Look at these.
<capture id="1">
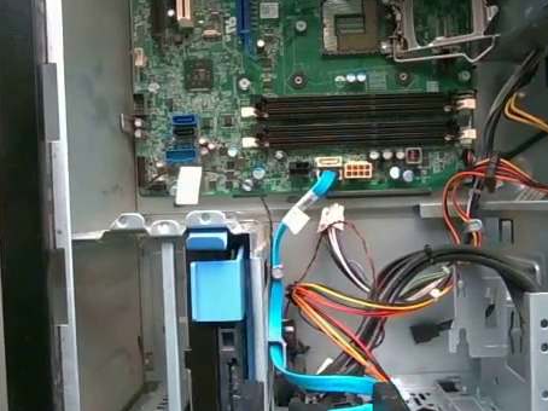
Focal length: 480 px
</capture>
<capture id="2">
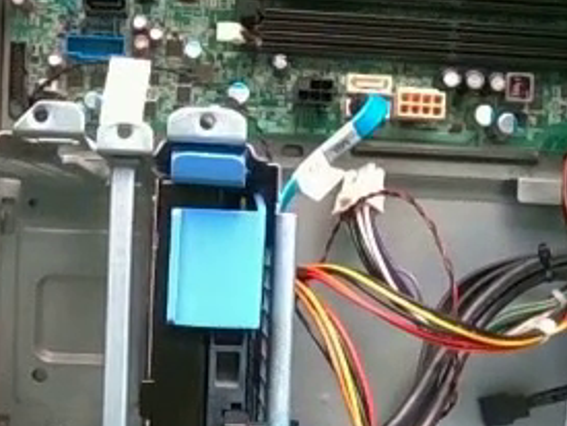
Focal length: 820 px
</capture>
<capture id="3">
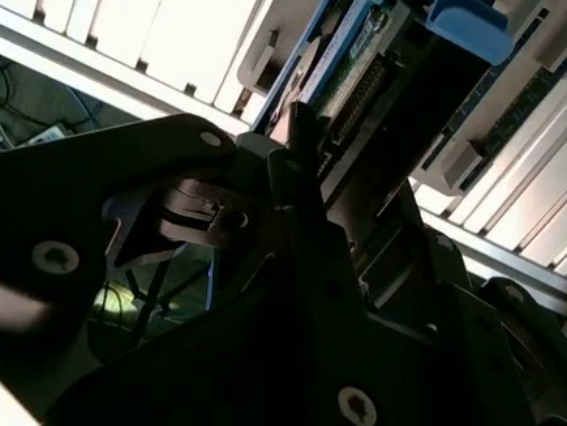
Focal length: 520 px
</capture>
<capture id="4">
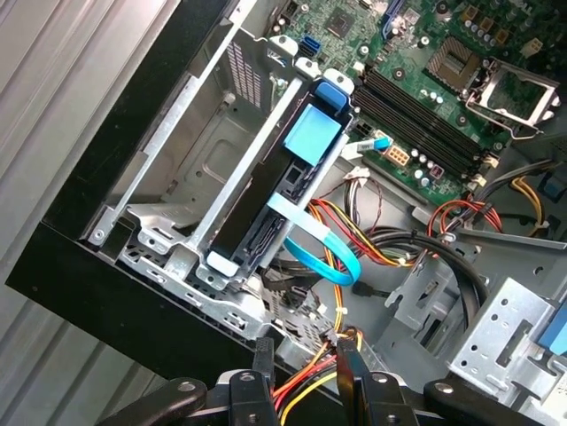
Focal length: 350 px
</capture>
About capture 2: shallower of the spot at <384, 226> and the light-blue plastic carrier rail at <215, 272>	The light-blue plastic carrier rail at <215, 272>.
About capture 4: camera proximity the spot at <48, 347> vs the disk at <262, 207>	The disk at <262, 207>.
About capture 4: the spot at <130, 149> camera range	163 mm.
